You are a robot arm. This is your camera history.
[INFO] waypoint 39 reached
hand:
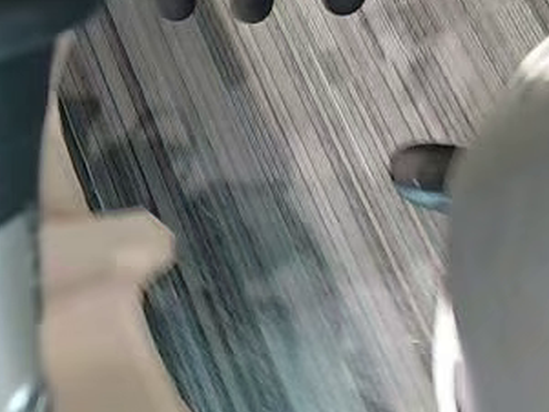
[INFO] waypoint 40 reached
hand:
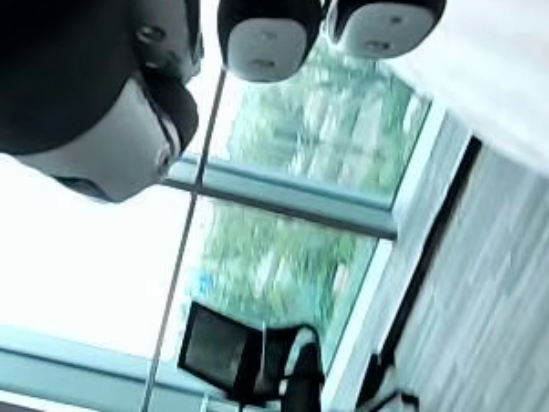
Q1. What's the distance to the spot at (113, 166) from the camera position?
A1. approximately 0.112 meters

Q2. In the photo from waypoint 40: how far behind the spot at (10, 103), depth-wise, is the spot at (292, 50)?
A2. approximately 0.067 meters

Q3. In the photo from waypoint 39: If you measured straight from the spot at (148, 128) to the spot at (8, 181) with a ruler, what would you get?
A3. approximately 0.618 meters

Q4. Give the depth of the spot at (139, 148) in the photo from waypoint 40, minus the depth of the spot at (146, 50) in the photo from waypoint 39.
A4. -0.550 meters

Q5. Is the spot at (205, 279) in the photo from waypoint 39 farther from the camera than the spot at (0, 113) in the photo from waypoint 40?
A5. yep

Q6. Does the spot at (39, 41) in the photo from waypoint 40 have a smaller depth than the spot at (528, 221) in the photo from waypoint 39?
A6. yep

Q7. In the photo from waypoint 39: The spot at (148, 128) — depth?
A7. approximately 0.660 meters

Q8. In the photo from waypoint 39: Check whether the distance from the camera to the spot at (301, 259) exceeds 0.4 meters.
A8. yep

